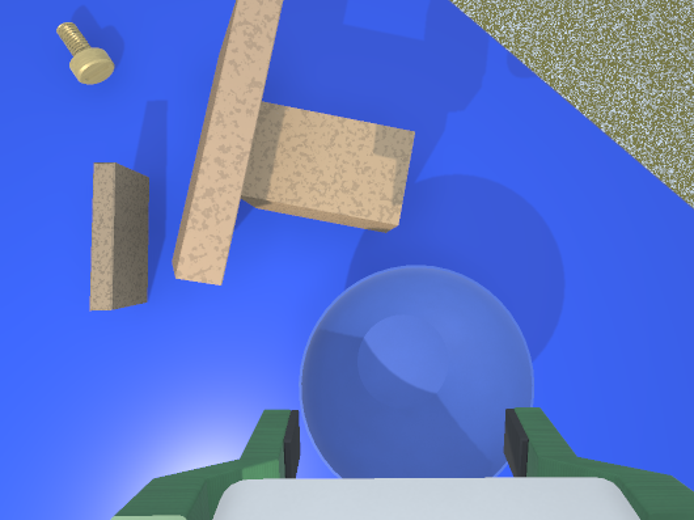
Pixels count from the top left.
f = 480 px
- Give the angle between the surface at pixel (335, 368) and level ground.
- 52 degrees.
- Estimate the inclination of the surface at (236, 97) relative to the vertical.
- 70 degrees.
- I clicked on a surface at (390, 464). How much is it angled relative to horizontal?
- 62 degrees.
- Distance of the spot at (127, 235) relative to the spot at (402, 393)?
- 18.3 cm.
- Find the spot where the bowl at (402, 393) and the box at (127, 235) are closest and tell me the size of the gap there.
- 10.1 cm.
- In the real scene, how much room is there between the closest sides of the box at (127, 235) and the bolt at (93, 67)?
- 6.2 cm.
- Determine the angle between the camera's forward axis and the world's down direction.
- 1 degree.
